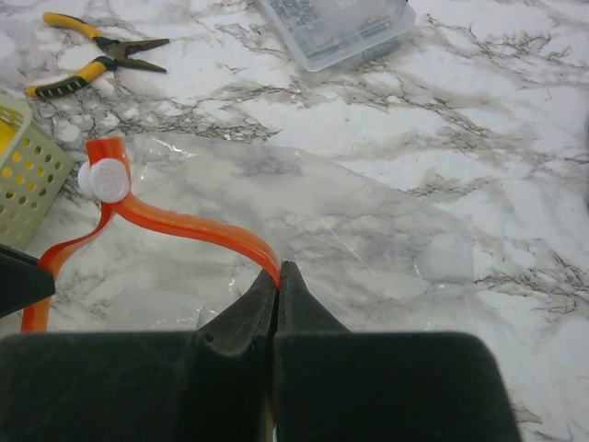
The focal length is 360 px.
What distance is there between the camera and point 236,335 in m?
0.076

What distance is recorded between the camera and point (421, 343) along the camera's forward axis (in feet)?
0.109

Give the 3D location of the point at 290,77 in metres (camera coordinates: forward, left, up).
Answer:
(0.407, 0.008, 0.164)

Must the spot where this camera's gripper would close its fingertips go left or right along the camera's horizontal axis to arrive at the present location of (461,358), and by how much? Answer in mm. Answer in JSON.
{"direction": "right", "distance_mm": 21}

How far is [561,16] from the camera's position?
1.431 feet

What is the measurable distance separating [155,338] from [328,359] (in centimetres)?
1.6

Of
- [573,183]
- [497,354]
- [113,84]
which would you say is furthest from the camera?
[113,84]

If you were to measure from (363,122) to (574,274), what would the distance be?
25.7cm

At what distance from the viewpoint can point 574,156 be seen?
0.381 m

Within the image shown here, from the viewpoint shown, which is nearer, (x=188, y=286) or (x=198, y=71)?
(x=188, y=286)

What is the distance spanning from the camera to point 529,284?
34.2cm

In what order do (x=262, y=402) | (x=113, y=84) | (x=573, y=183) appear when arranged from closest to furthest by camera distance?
1. (x=262, y=402)
2. (x=573, y=183)
3. (x=113, y=84)

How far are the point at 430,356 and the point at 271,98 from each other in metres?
0.398

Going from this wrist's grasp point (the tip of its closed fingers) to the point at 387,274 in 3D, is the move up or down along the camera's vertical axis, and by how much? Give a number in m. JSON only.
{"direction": "down", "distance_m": 0.030}

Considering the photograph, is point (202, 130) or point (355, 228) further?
point (202, 130)

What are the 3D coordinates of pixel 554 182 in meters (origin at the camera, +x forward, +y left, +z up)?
(0.372, -0.268, 0.042)

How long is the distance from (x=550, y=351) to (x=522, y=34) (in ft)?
1.181

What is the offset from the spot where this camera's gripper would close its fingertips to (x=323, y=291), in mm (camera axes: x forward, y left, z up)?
(190, -31, -44)

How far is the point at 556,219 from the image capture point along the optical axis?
36.1cm

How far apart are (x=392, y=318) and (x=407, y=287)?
0.032 metres

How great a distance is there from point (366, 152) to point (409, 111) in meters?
0.071

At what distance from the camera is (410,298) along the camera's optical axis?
33.7 centimetres

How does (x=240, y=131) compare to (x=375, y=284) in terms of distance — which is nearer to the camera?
(x=375, y=284)

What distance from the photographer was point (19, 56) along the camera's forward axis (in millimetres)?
414

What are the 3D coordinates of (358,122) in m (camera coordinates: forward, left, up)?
(0.392, -0.067, 0.109)

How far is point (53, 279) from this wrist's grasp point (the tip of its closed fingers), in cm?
12.4

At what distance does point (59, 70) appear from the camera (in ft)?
1.340
